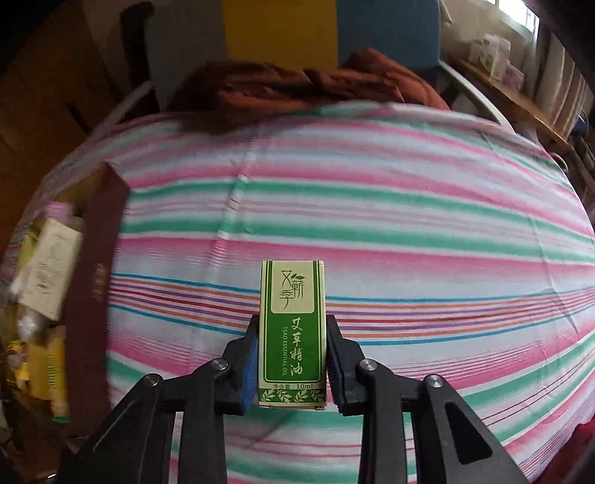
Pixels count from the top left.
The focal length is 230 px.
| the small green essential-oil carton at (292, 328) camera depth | 10.0 cm |
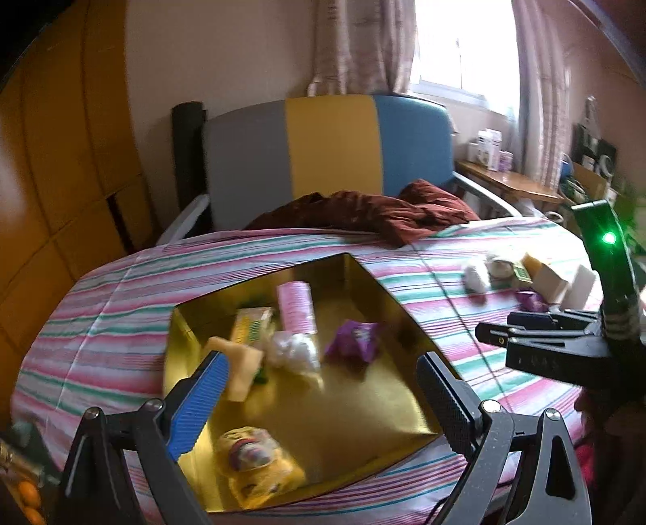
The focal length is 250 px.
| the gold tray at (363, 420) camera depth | 22.6 cm |
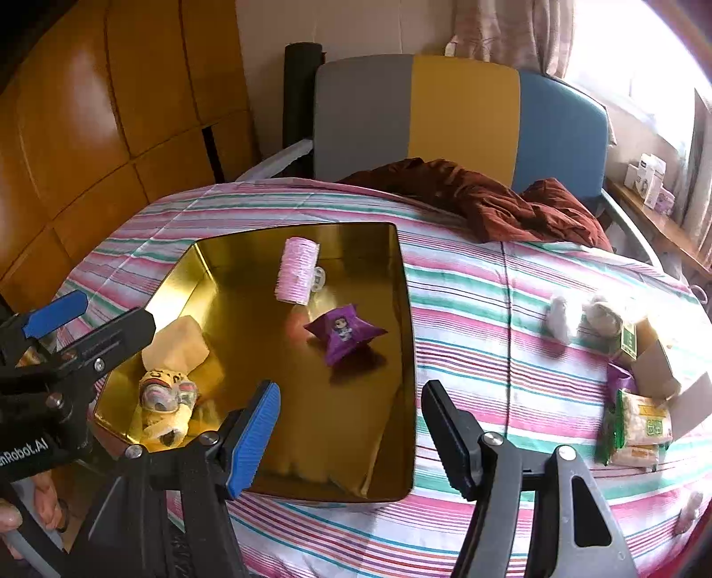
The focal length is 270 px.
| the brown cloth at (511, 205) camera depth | 35.1 cm |
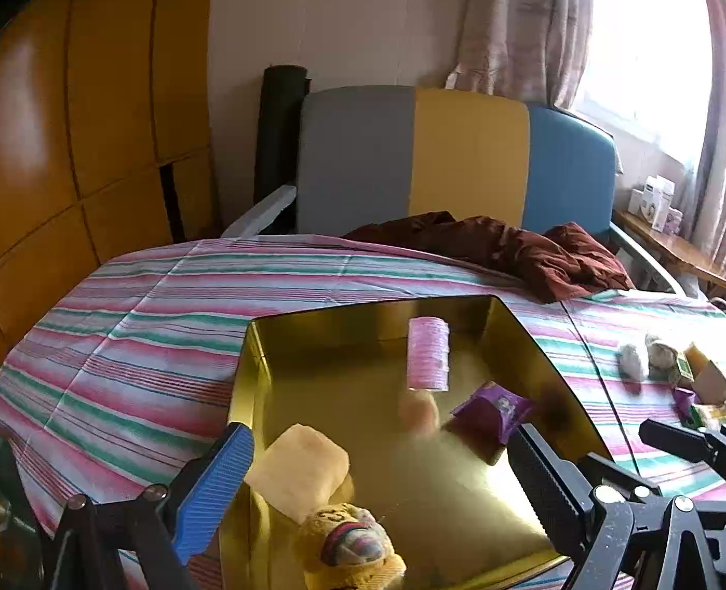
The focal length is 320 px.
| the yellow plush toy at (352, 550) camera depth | 12.9 cm |
